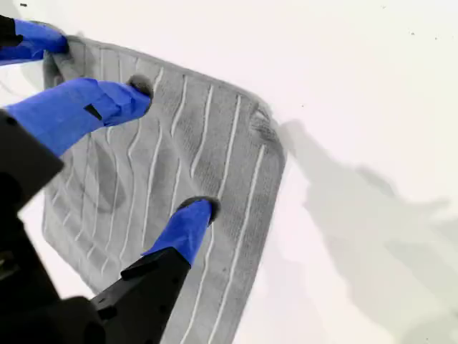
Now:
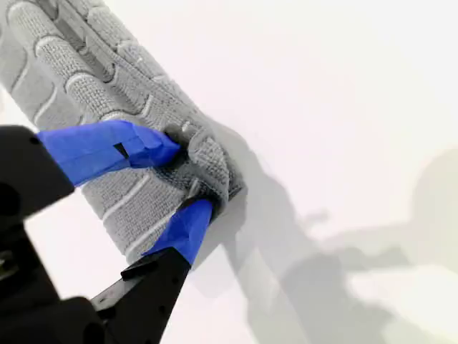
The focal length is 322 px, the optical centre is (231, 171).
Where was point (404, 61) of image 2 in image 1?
[339, 152]
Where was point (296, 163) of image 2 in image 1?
[300, 228]
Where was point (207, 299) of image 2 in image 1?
out of view
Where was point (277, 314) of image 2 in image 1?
out of view
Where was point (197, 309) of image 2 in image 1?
out of view
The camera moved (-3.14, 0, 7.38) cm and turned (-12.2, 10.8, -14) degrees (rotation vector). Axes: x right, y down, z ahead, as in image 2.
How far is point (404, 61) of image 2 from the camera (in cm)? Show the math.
Match in image 1: (339, 152)
Lens distortion: small
With the camera's turn undone = (339, 152) rotated by (12.2, -10.8, 14) degrees = (287, 104)
Parallax in x = 287 - 404 = -117 px
Pixels from centre = 287 - 231 = 56 px
Depth = (focal length * move right - pixels from centre * move ahead) / parallax = (322 * (-3.14) - 56 * 7.38) / (-117) = (-1011.08 - 413.28) / (-117) = -1424.36 / (-117) = 12.2 cm
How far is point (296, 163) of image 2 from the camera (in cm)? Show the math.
Match in image 1: (300, 228)
Lens distortion: small
With the camera's turn undone = (300, 228) rotated by (12.2, -10.8, 14) degrees = (231, 166)
Parallax in x = 231 - 296 = -65 px
Pixels from centre = 231 - 231 = 0 px
Depth = (focal length * move right - pixels from centre * move ahead) / parallax = (322 * (-3.14) - 0 * 7.38) / (-65) = (-1011.08 - 0) / (-65) = -1011.08 / (-65) = 15.6 cm
